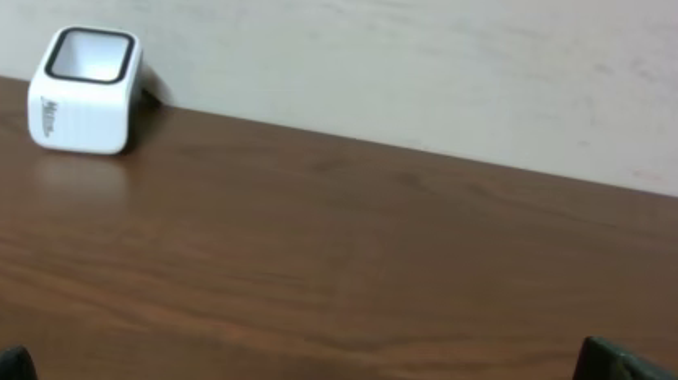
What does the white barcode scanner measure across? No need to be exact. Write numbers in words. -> nine centimetres
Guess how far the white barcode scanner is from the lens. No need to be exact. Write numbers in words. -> forty-six centimetres
